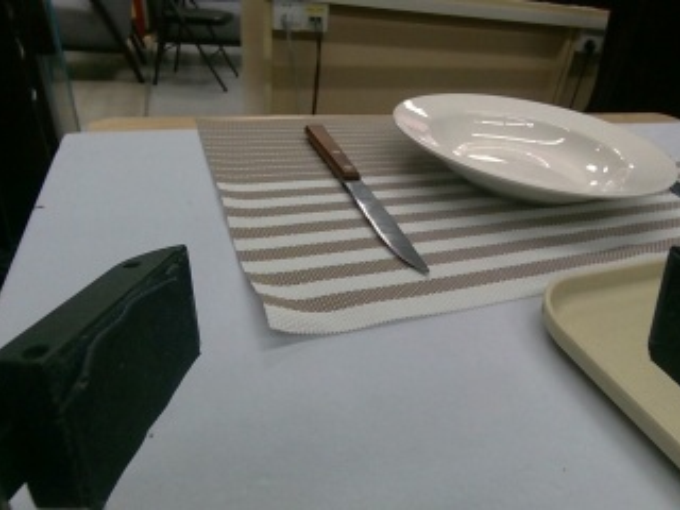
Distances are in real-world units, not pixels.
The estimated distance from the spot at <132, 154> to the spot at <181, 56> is 387.1 centimeters.
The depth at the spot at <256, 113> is 178.0 centimeters.
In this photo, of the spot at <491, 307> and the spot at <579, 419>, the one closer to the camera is the spot at <579, 419>.
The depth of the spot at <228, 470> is 14.4 centimeters.
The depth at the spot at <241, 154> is 35.1 centimeters.
